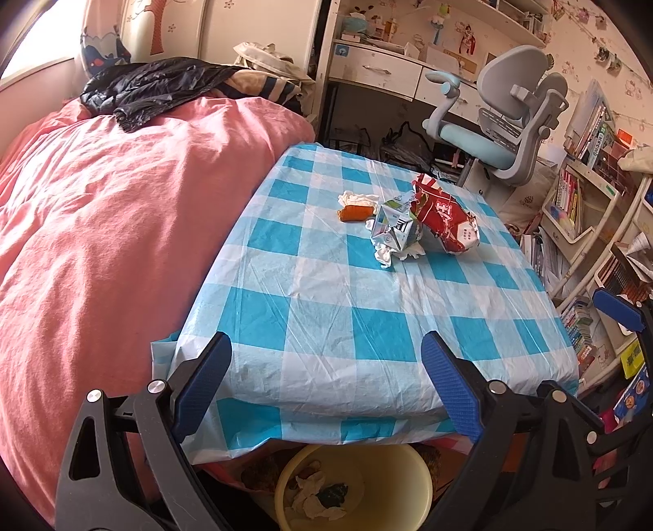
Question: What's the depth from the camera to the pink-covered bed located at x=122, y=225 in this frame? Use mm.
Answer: around 187 millimeters

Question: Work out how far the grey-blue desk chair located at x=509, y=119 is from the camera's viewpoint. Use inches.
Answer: around 21.7 inches

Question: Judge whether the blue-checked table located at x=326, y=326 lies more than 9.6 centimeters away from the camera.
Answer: yep

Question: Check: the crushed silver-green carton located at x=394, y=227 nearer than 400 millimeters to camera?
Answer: yep

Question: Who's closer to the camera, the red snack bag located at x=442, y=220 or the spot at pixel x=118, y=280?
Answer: the spot at pixel x=118, y=280

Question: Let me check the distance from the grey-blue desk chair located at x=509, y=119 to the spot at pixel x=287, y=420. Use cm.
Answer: around 96.0 centimeters

